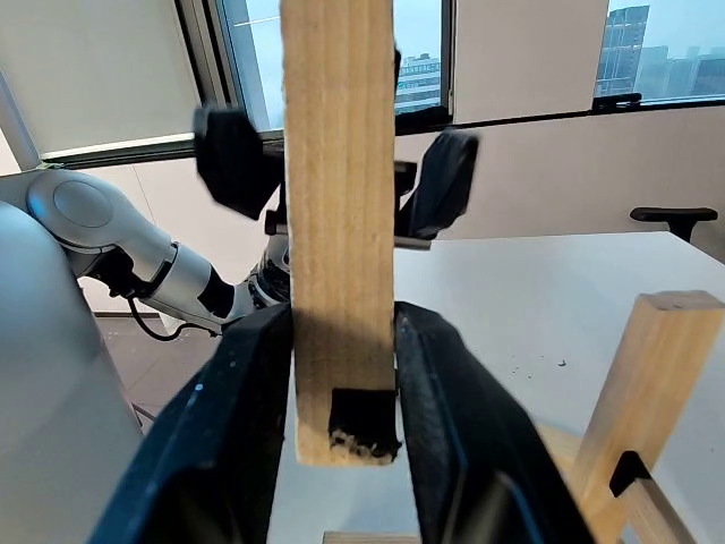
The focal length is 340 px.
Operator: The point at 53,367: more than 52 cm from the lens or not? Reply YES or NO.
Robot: NO
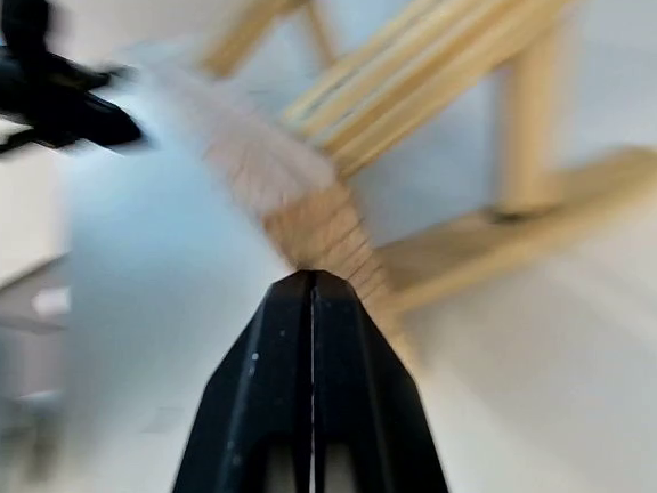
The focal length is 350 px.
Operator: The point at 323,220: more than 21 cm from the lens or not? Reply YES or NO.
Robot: NO
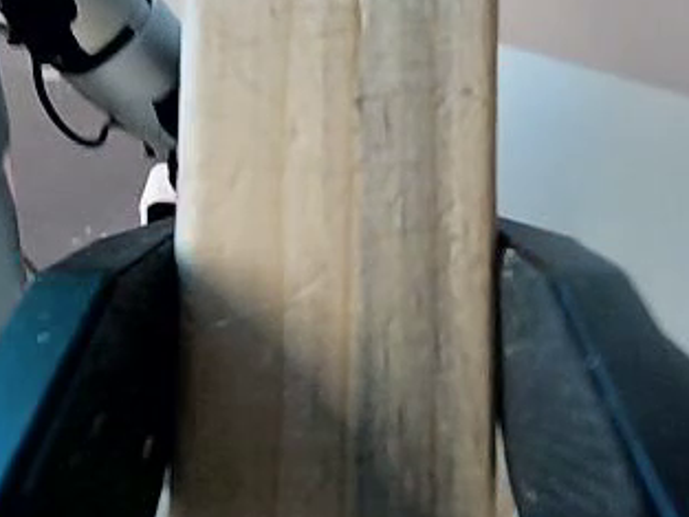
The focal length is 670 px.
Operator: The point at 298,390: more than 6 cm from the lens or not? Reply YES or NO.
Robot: YES
